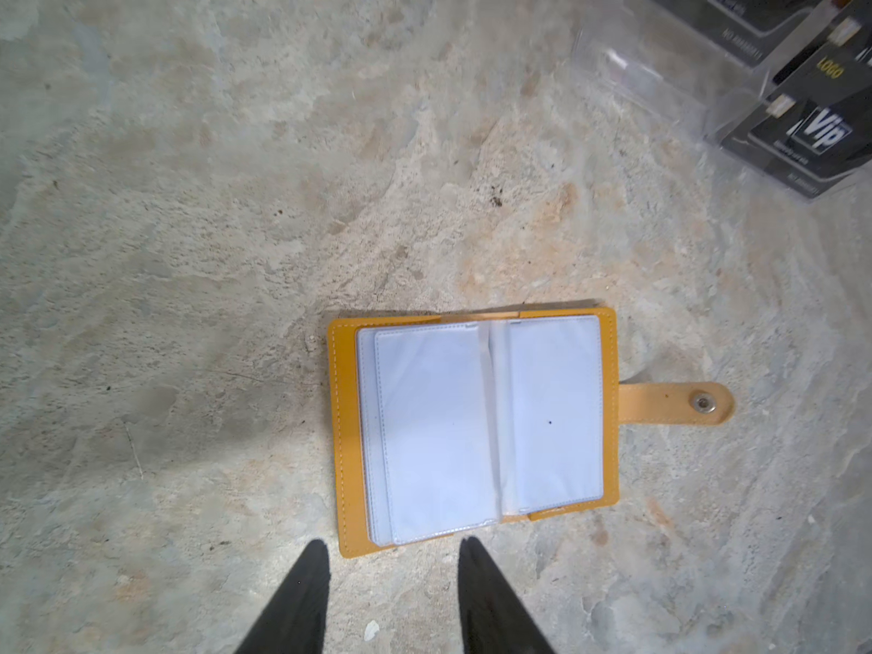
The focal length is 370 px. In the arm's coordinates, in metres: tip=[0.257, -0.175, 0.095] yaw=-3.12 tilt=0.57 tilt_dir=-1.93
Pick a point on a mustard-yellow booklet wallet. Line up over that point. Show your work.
Mustard-yellow booklet wallet: pixel (478, 414)
Where the gripper would land: (356, 467)
Gap right in the picture ~ 0.061 m
Gap up in the picture ~ 0.022 m
Picture right, in the arm's axes = (cos(yaw), sin(yaw)) = (cos(-3.12), sin(-3.12)) = (-1.000, -0.022)
Picture up, in the arm's axes = (-sin(yaw), cos(yaw)) = (0.022, -1.000)
Move = gap right * picture right + gap up * picture up = 0.061 * (-1.000, -0.022) + 0.022 * (0.022, -1.000) = (-0.061, -0.023) m
Goal = tip + move = (0.257, -0.175) + (-0.061, -0.023) = (0.196, -0.198) m
Distance to move = sqrt((-0.061)**2 + (-0.023)**2) = 0.065 m
Already lined up (within 0.02 m)? 0.065 >= 0.02, so no
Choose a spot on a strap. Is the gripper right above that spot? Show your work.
Strap: pixel (696, 403)
Where the gripper would land: (356, 467)
Gap right in the picture ~ 0.172 m
Gap up in the picture ~ 0.027 m
Picture right, in the arm's axes = (cos(yaw), sin(yaw)) = (cos(-3.12), sin(-3.12)) = (-1.000, -0.022)
Picture up, in the arm's axes = (-sin(yaw), cos(yaw)) = (0.022, -1.000)
Move = gap right * picture right + gap up * picture up = 0.172 * (-1.000, -0.022) + 0.027 * (0.022, -1.000) = (-0.171, -0.031) m
Goal = tip + move = (0.257, -0.175) + (-0.171, -0.031) = (0.086, -0.206) m
Distance to move = sqrt((-0.171)**2 + (-0.031)**2) = 0.174 m
Lined up (within 0.02 m)? 0.174 >= 0.02, so no
